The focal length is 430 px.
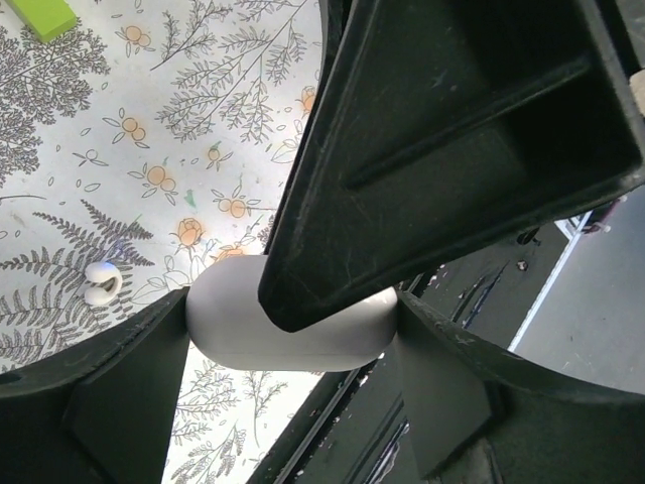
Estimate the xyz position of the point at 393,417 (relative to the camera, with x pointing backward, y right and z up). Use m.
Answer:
(-0.378, 0.061, -0.153)

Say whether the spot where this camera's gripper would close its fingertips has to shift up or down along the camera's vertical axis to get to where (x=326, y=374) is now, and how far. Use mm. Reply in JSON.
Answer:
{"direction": "down", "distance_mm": 87}

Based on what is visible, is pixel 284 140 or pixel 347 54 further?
pixel 284 140

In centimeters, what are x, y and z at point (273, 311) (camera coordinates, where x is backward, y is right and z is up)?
(-9.8, -1.1, -1.6)

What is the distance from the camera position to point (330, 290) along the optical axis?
0.096 metres

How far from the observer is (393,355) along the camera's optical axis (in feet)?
1.240

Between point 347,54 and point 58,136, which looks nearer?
point 347,54

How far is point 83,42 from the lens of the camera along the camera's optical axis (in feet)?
0.877

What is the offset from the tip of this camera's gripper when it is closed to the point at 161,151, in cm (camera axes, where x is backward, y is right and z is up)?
(-14.1, -9.9, 8.2)

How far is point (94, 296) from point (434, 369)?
9.25 inches

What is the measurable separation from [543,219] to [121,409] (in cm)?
9.2

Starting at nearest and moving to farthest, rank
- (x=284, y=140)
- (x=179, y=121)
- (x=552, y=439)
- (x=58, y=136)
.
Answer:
1. (x=552, y=439)
2. (x=58, y=136)
3. (x=179, y=121)
4. (x=284, y=140)

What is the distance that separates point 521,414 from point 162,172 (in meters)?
0.274

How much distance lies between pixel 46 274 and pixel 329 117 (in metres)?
0.248

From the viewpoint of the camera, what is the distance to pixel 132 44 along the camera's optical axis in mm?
281

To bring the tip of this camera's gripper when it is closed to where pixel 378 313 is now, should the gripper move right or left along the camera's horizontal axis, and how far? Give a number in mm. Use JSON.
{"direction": "right", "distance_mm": 27}

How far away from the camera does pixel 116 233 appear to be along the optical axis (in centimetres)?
27.7

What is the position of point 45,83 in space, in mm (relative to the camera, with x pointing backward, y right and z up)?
(-258, -172, 99)

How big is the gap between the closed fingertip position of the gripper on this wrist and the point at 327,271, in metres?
0.056

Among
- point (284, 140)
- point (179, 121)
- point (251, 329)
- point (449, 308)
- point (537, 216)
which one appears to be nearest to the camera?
point (537, 216)

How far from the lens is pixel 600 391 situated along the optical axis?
72 millimetres

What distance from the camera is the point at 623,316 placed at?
52.6cm

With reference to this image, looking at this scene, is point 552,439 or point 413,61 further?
point 413,61

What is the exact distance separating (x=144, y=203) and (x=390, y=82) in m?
0.238

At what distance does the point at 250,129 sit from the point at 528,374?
0.276m

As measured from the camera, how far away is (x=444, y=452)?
0.098 m

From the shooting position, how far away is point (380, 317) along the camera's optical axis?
129mm
